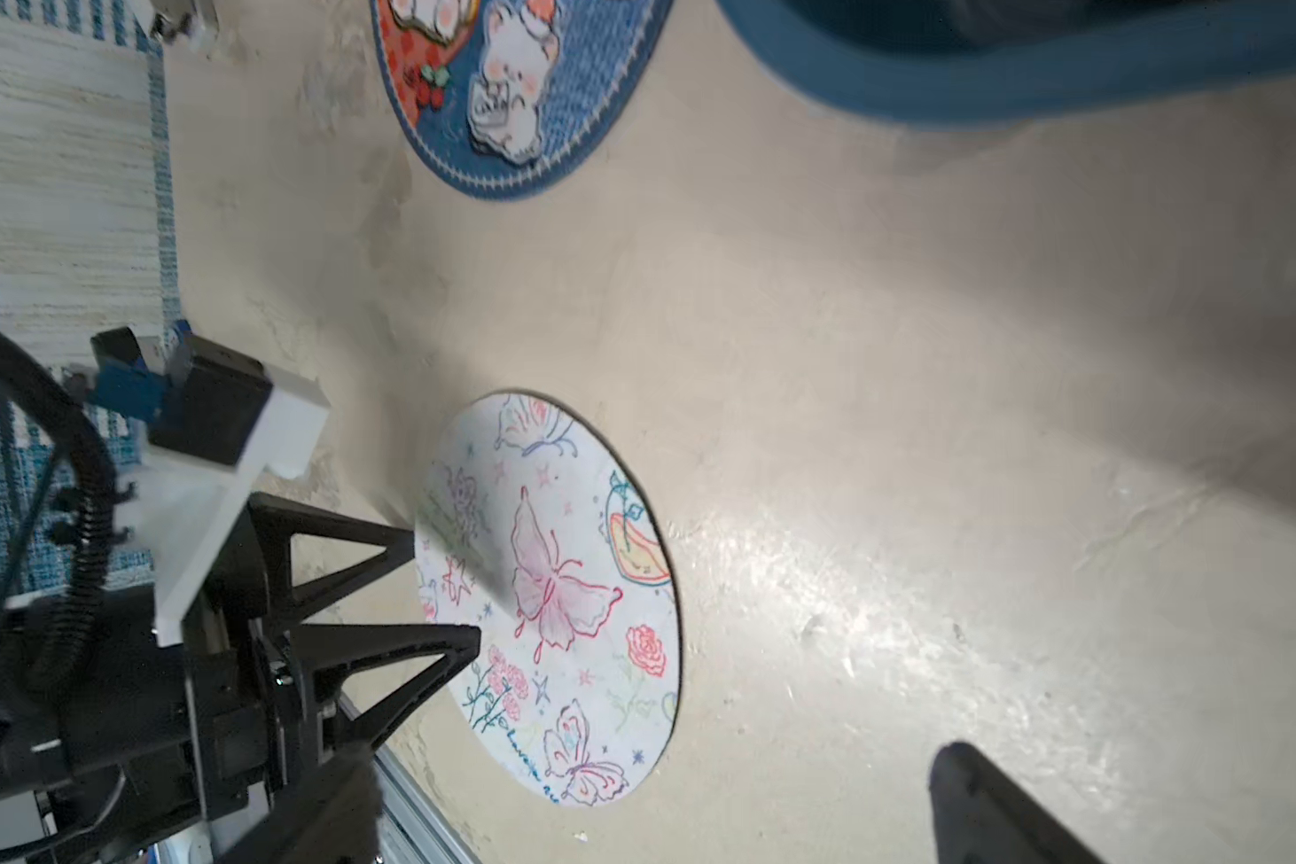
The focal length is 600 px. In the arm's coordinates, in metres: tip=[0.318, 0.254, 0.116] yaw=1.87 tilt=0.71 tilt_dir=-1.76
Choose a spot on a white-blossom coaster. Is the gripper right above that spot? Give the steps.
White-blossom coaster: pixel (544, 567)
Going straight down, the gripper lands at: (870, 587)
Gap right in the image ~ -0.143 m
Gap up in the image ~ -0.027 m, after correcting for the viewing angle (in raw pixels, the point is above the landing spot)
Image right, in the arm's axes = (cos(yaw), sin(yaw)) = (cos(1.87), sin(1.87)) = (-0.295, 0.956)
Image up, in the arm's axes = (-sin(yaw), cos(yaw)) = (-0.956, -0.295)
Move = gap right * image right + gap up * image up = -0.143 * (-0.295, 0.956) + (-0.027) * (-0.956, -0.295) = (0.068, -0.129) m
Goal = tip + move = (0.318, 0.254) + (0.068, -0.129) = (0.386, 0.125) m
Distance to move = sqrt(0.068**2 + (-0.129)**2) = 0.146 m
Lined up (within 0.02 m)? 0.146 >= 0.02, so no
